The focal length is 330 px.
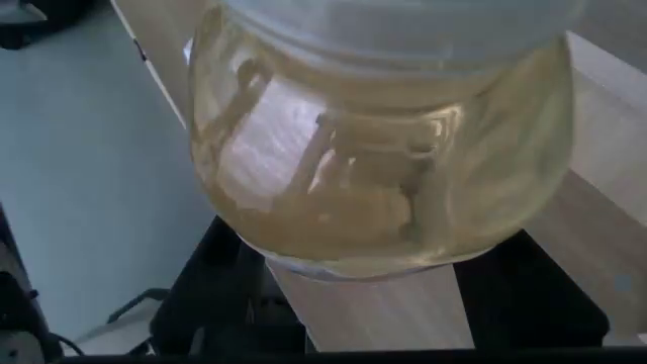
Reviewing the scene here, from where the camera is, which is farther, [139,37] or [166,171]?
[166,171]

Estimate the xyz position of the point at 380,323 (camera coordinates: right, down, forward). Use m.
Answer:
(0.075, 0.180, 0.417)

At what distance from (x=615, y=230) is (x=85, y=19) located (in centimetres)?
230.2

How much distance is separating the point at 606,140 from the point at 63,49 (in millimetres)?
2183

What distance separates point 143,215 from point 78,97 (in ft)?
2.677

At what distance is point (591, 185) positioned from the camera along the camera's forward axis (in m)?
0.475

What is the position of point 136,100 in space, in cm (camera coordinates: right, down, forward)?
(-90.2, -39.3, 160.6)

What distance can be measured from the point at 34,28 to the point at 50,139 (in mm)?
581

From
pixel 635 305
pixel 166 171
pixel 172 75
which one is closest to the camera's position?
pixel 635 305

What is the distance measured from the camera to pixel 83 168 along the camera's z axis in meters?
1.390

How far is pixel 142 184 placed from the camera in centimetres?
134.4

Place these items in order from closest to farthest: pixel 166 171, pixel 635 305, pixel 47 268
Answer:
pixel 635 305, pixel 47 268, pixel 166 171

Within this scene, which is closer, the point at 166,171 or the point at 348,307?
the point at 348,307

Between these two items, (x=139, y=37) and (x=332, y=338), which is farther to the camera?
(x=139, y=37)

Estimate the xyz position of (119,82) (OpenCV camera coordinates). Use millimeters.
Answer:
(-1022, -500, 1662)

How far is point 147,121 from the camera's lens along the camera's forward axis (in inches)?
60.42

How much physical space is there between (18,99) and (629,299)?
2.202 metres

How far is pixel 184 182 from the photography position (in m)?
1.348

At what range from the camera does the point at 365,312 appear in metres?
0.423

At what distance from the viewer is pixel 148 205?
1.287 m

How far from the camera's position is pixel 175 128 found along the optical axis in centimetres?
149.5

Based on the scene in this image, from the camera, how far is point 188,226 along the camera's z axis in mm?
1243

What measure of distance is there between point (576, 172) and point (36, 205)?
167.7 centimetres
